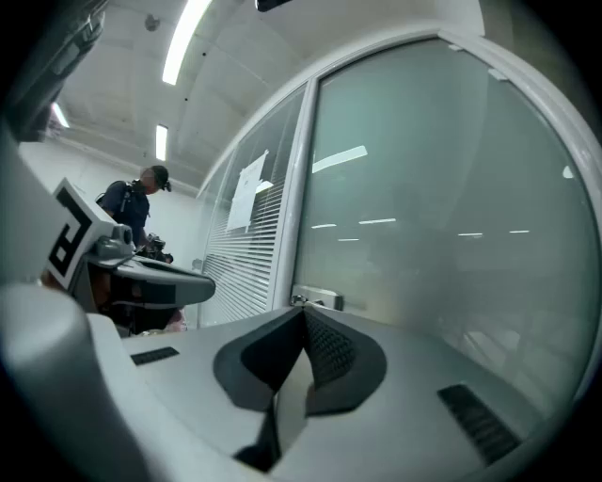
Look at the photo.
At what distance from the camera does pixel <284, 258> appear? Report lengths in centimeters.
Answer: 45.2
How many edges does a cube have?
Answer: A cube has twelve edges.
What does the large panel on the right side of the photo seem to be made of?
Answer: It seems to be made of glass, since it is smooth and shows reflections of the lights.
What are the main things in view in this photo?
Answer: A person in dark clothing, glass panels with pale frames, window blinds, a sheet of paper, ceiling lights and parts of robotic equipment are in view.
Out of pixel <305, 229> and the point at <319, 300>, which one is the farther away?
Answer: pixel <305, 229>
please estimate depth for pixel <416, 144>
Report lengths in centimeters.
Answer: 28.0
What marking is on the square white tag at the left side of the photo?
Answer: It has a bold black geometric pattern on a white background, like a fiducial marker.
